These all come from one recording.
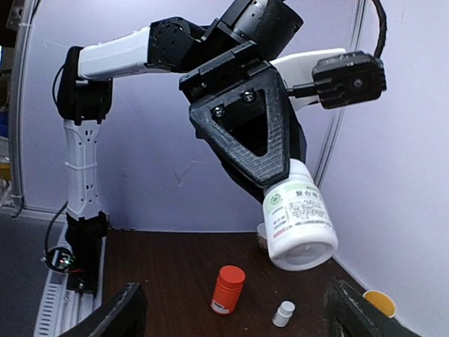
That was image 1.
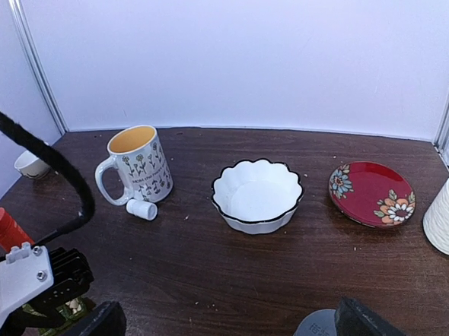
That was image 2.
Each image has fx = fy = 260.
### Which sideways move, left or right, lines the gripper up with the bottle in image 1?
right

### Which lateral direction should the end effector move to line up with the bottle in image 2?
left

